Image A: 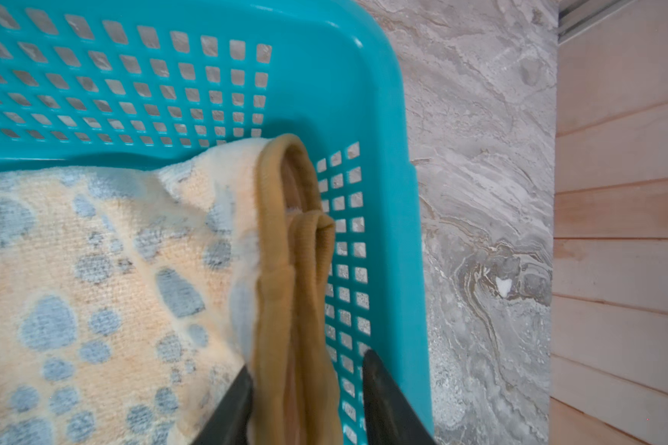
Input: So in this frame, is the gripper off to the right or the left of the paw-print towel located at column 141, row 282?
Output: Right
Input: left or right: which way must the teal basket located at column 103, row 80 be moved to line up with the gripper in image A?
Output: Right
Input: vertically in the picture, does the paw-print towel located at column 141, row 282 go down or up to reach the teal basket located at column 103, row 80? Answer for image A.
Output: Up
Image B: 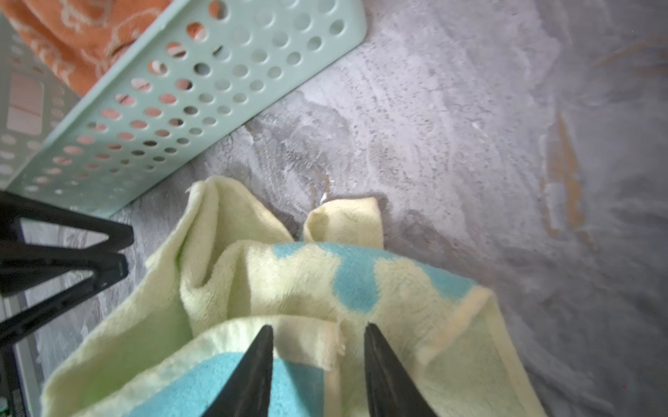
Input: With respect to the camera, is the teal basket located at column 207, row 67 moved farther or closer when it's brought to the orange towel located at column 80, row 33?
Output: Farther
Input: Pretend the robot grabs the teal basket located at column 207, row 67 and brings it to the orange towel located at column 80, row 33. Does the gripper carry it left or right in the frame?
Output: Left
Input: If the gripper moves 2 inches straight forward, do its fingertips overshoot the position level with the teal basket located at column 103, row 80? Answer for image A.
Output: No
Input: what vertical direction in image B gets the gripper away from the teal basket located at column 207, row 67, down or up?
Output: Down
